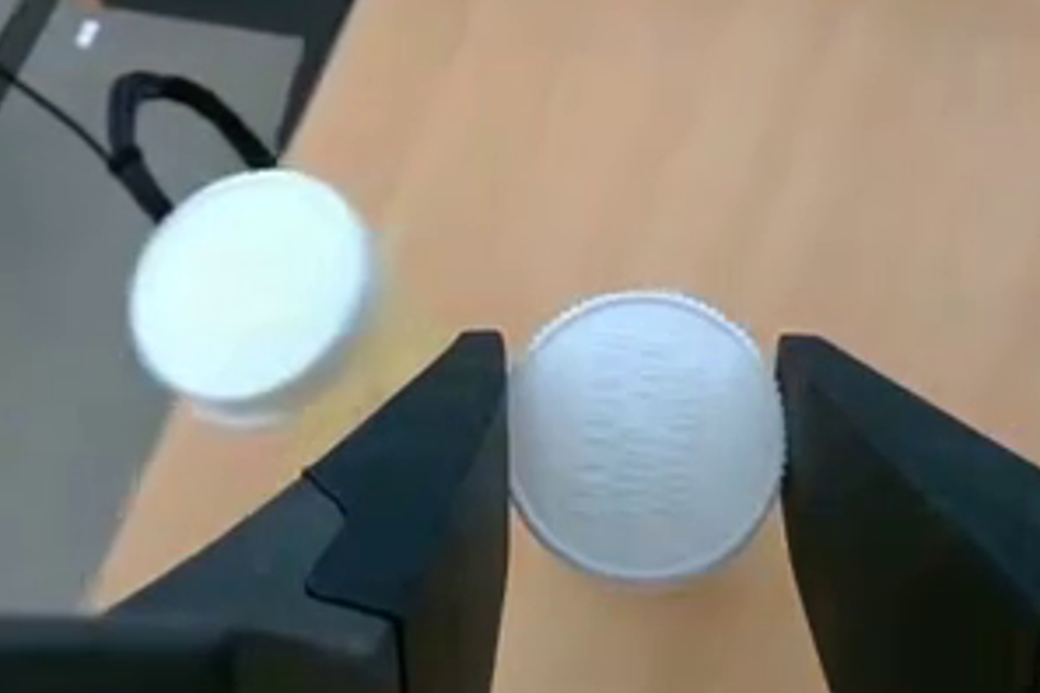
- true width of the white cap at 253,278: 26 millimetres
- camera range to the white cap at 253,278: 117 millimetres
